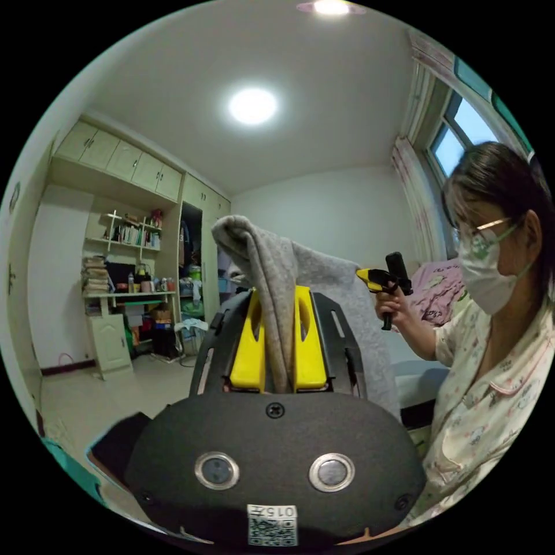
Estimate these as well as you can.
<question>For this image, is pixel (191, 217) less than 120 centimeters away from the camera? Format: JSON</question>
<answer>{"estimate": false}</answer>
